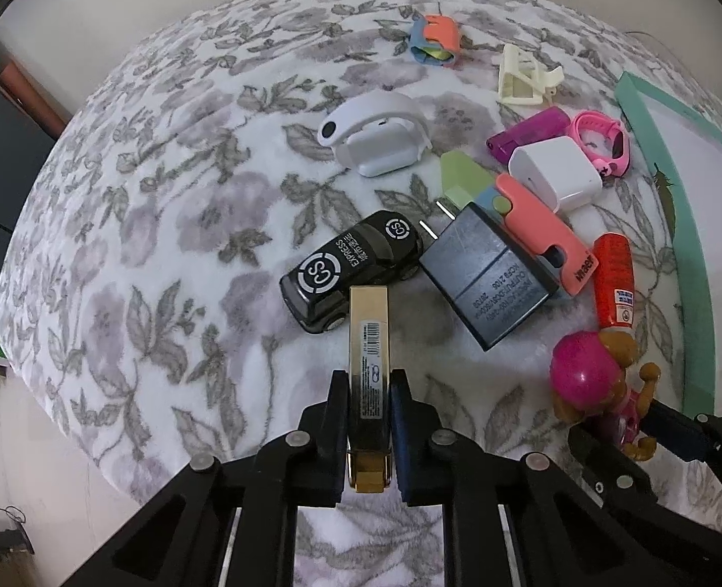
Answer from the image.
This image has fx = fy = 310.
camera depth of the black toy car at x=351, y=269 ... 13.2 centimetres
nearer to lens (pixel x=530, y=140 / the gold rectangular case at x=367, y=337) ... the gold rectangular case at x=367, y=337
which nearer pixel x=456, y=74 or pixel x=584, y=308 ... pixel x=584, y=308
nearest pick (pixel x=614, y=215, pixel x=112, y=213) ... pixel x=614, y=215
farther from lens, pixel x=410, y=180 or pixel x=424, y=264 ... pixel x=410, y=180
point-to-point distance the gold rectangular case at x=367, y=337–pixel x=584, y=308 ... 12.1 centimetres
